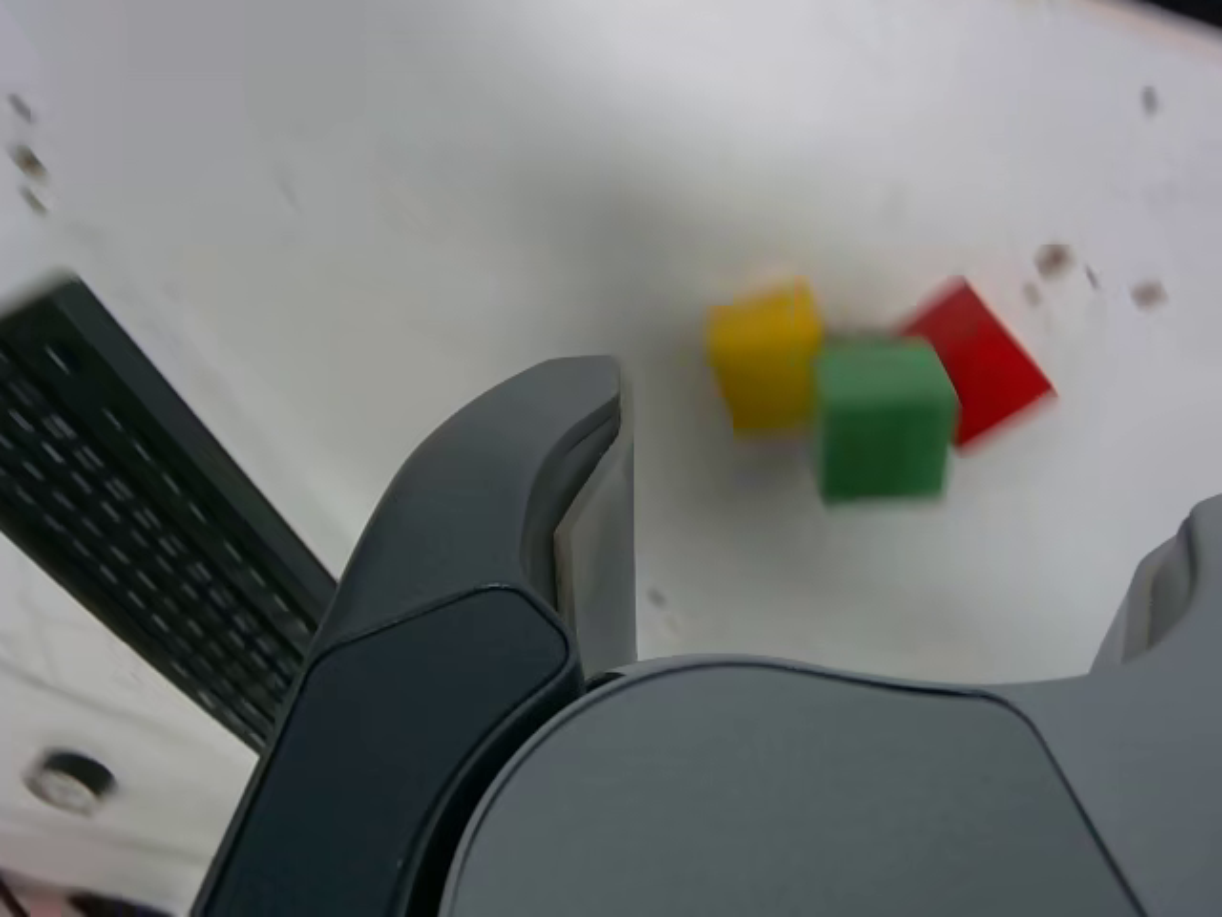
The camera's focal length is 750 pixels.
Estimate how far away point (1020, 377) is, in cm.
27.0
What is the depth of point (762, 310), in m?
0.284
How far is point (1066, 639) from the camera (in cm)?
37.2
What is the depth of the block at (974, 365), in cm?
27.9
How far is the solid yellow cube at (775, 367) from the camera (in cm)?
28.8
